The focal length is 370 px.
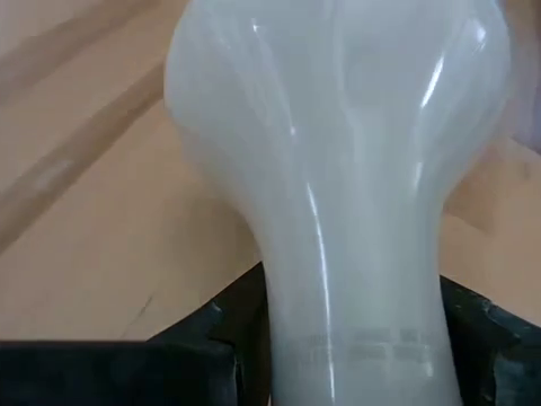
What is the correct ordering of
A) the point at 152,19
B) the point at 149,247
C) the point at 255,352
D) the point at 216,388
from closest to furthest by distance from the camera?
1. the point at 216,388
2. the point at 255,352
3. the point at 149,247
4. the point at 152,19

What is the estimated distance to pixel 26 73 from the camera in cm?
13.1

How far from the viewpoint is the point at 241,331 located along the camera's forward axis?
6.3 cm

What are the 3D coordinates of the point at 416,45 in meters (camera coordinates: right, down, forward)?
(0.031, -0.034, 0.077)

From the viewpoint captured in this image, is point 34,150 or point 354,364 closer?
point 354,364

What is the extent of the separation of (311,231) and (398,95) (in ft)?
0.111

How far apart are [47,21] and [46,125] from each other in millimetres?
54

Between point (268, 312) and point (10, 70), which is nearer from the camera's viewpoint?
point (268, 312)

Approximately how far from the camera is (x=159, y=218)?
0.117 metres

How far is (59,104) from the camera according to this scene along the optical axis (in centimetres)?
12.8

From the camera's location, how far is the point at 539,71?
249mm

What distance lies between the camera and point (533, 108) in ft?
0.718

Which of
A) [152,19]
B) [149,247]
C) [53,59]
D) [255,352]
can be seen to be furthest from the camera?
[152,19]

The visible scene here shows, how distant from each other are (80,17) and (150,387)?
6.44 inches

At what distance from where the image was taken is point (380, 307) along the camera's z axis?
0.066 meters

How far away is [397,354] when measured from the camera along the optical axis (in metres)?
0.064

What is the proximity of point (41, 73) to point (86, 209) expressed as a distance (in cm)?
5.8

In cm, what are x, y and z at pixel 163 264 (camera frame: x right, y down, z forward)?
(-3.1, 1.8, 10.9)

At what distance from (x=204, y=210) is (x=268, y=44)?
0.209 ft

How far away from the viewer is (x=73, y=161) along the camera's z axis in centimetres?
11.8

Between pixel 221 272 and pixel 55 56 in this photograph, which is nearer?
pixel 221 272

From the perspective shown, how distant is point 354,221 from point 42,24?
0.148 m

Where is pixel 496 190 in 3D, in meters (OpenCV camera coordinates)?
(0.107, -0.006, 0.166)
